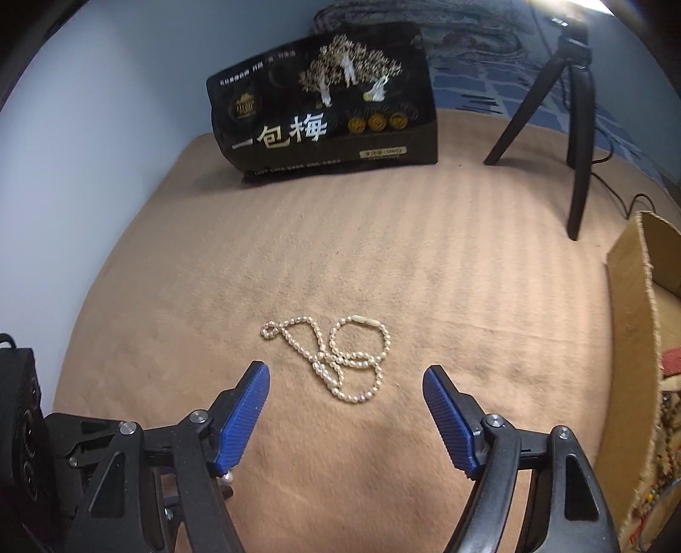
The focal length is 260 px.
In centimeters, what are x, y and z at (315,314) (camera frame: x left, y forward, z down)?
(1.9, 18.1, 1.3)

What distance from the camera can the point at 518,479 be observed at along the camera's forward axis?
0.313 feet

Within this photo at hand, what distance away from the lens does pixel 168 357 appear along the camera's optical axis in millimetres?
196

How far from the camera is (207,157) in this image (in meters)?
0.39

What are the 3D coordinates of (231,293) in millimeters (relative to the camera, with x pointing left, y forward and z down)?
(96, 212, -1)

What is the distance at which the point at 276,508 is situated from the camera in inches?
4.70

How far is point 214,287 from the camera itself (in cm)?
22.1

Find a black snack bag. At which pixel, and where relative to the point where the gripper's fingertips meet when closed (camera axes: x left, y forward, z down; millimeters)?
[327,123], offset (16, 85, -202)

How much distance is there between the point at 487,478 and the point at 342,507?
0.11m

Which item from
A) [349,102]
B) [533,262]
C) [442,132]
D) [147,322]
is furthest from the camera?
[442,132]

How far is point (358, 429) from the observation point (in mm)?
137

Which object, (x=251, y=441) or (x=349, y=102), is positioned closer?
(x=251, y=441)

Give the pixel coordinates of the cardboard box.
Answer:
(629,306)

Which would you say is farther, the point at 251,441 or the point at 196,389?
the point at 196,389

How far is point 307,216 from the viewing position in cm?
23.4

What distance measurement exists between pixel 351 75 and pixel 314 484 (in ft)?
1.05

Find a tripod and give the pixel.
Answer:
(575, 106)

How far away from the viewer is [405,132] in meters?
0.21

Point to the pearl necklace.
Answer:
(336,362)

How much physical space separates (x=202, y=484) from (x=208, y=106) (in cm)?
69.6

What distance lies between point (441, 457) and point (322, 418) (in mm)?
74
